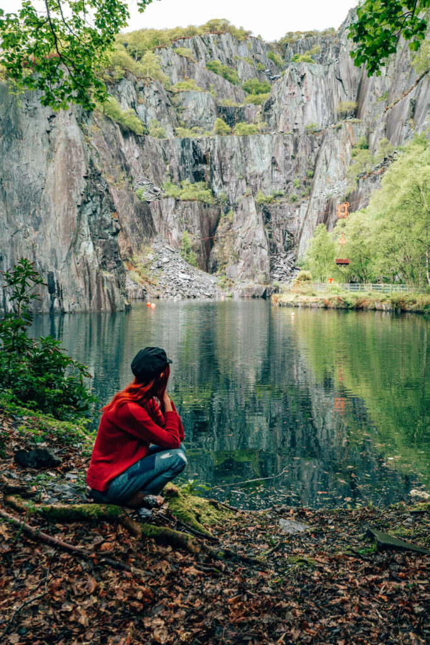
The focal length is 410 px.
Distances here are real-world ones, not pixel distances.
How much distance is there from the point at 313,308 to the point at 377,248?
1131 cm

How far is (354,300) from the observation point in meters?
47.7

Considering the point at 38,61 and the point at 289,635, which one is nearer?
the point at 289,635

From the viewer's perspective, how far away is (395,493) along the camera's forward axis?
6.45 meters

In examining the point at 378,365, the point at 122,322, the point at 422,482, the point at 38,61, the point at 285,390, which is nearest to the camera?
the point at 422,482

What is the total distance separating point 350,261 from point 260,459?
5488 centimetres

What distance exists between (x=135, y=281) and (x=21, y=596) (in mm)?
77983

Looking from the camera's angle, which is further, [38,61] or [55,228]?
[55,228]

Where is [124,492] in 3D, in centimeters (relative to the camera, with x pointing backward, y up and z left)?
(-378, -155, 82)

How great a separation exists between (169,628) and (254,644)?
1.96ft

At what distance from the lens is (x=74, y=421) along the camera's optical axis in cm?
760

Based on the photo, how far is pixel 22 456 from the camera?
15.8 ft

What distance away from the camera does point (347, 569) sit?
156 inches

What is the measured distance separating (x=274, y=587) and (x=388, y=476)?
4.32 meters

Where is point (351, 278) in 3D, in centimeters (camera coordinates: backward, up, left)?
(-6350, 672, -2097)

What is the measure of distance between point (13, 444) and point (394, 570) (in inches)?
178

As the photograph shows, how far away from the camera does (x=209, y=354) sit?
1886cm

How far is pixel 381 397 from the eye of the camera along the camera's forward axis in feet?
39.6

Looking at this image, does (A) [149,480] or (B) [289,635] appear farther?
(A) [149,480]

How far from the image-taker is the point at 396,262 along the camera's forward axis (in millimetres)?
42000

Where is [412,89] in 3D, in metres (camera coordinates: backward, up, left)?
(-64.75, 36.51, -30.85)

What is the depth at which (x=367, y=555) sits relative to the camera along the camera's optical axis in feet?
13.8

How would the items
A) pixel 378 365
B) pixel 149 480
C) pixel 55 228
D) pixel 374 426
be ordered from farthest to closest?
pixel 55 228, pixel 378 365, pixel 374 426, pixel 149 480
